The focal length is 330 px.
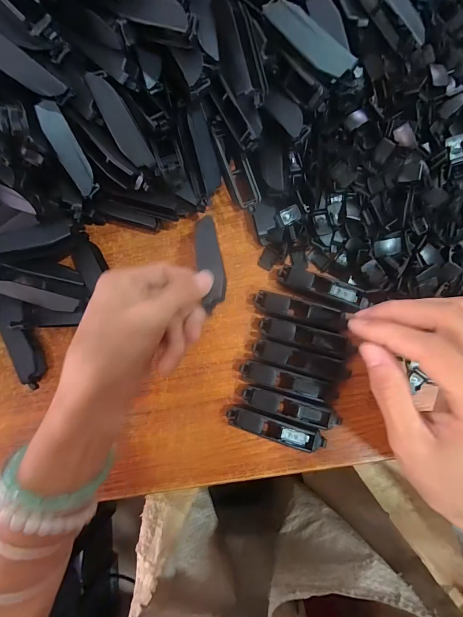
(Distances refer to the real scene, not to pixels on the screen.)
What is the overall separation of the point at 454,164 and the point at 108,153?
0.254 metres

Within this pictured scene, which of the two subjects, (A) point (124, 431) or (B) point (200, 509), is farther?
(B) point (200, 509)

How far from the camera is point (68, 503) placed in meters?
0.196

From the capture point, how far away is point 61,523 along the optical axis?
19.2 centimetres

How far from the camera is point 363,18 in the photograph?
23.8 cm

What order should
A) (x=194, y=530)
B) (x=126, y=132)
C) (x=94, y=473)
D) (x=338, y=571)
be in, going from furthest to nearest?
1. (x=194, y=530)
2. (x=338, y=571)
3. (x=126, y=132)
4. (x=94, y=473)

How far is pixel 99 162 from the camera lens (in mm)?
243

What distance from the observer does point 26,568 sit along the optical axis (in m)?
0.196

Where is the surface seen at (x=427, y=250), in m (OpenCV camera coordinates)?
(0.151, -0.045, 0.253)

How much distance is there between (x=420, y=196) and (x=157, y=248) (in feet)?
0.695

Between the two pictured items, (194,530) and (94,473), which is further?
(194,530)

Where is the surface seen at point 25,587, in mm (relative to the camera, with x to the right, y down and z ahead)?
(-122, 165, 194)

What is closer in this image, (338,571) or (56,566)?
(56,566)

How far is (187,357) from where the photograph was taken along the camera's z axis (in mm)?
274

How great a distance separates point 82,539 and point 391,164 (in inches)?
35.09

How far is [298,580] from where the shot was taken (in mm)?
291

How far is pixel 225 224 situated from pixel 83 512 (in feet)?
0.763

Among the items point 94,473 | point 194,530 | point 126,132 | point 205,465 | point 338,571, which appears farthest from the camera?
point 194,530

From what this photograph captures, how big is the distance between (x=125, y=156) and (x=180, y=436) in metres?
0.220

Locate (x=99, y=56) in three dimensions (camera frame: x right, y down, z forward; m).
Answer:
(-0.091, -0.173, 0.225)

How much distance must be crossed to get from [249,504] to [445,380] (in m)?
0.405

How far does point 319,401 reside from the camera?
0.243 meters

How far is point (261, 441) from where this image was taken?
260mm
